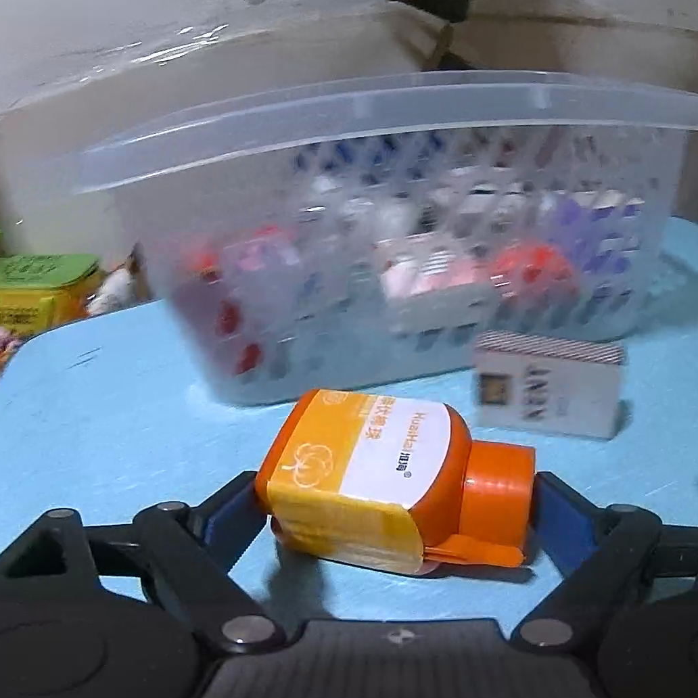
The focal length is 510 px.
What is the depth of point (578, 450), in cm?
18.8
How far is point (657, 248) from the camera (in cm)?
22.3
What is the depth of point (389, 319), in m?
0.212
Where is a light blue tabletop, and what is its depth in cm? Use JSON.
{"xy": [112, 427], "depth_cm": 22.2}
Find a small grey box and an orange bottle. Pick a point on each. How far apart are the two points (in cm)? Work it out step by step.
Small grey box: pixel (544, 390), depth: about 18.5 cm
Orange bottle: pixel (389, 474), depth: about 13.4 cm
Offset in the image plane: about 6.1 cm
Depth offset = 18.5 - 13.4 = 5.1 cm
Straight-line distance = sqrt(offset in the image plane^2 + depth offset^2) = sqrt(6.1^2 + 5.1^2) = 8.0 cm
